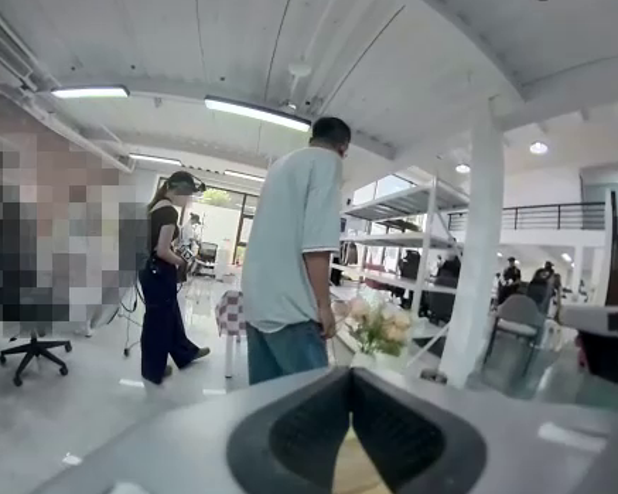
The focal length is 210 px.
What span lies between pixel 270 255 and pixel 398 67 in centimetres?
200.4

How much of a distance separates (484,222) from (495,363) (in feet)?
5.447

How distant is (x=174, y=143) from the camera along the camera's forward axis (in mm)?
3663

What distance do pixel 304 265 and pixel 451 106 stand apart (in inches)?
92.05

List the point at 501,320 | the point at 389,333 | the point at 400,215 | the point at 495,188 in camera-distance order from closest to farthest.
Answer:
the point at 389,333, the point at 495,188, the point at 501,320, the point at 400,215

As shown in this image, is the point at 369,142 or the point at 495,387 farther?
the point at 369,142

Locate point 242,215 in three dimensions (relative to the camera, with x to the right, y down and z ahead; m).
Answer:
(-1.565, -0.734, 4.993)

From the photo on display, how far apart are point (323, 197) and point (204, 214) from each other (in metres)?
4.805

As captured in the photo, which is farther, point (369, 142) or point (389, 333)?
point (369, 142)

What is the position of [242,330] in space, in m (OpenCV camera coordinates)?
(-0.537, 0.648, 1.602)

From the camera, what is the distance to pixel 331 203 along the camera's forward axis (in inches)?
28.51

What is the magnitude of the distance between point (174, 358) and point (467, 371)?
97.78 inches

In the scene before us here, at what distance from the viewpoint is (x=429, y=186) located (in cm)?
153.3

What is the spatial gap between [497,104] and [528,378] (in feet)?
8.996

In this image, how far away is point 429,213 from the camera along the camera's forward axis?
1.467m

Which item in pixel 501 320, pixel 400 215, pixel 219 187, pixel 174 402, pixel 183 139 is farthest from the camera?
pixel 219 187

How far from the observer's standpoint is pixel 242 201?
4902mm

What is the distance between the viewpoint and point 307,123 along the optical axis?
7.205 ft

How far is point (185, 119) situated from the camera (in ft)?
9.613

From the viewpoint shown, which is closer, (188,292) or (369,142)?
(369,142)

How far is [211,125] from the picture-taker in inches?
121.90

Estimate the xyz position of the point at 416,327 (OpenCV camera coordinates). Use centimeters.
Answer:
(99.6, 76.1, 174.8)

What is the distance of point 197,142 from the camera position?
3703 millimetres
